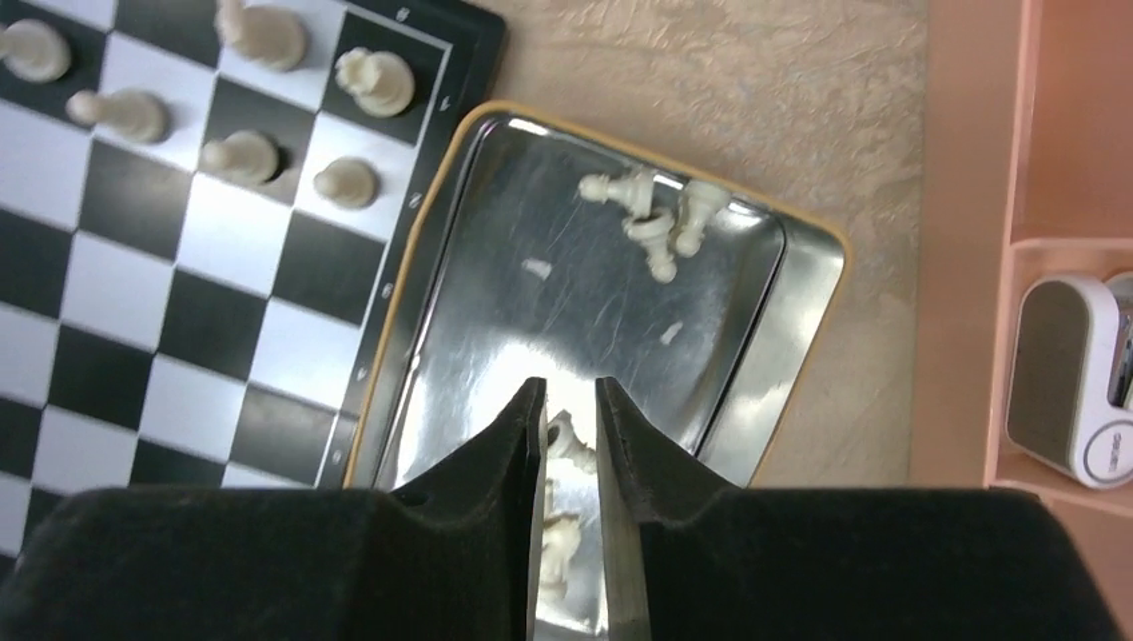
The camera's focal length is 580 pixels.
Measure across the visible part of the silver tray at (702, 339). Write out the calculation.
True size ≈ 13.4 cm
Opposite edges: (399, 283), (779, 416)
Apparent size = sqrt((779 - 399)^2 + (416 - 283)^2) = 403 px
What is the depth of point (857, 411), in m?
0.23
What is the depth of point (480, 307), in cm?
21.1
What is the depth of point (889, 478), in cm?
23.6
